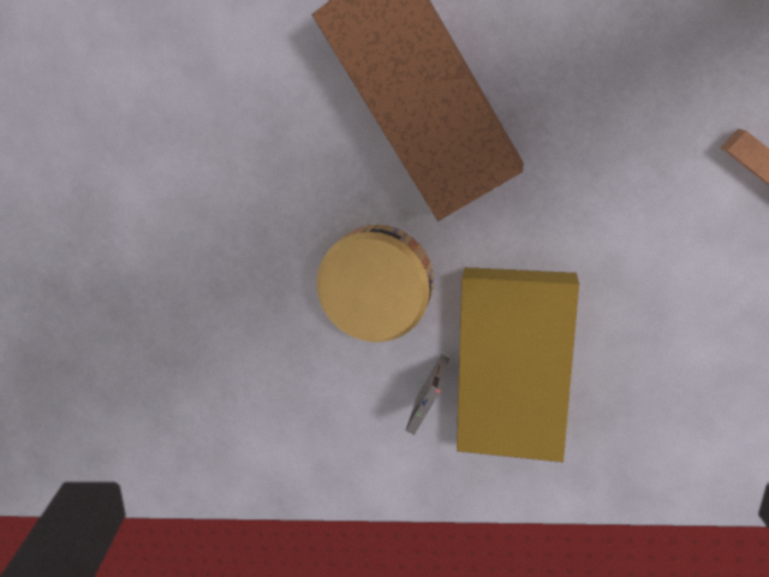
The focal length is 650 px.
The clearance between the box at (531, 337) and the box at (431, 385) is 10 millimeters.
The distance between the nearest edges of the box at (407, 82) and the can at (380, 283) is 33 millimeters.
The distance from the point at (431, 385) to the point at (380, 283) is 82 millimeters.
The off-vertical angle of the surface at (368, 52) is 90°.
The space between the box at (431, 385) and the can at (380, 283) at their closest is 36 millimeters.
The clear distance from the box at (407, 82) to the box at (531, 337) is 47 millimeters.
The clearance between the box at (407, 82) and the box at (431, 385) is 117 millimeters.
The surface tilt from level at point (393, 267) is 0°.
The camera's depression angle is 69°.
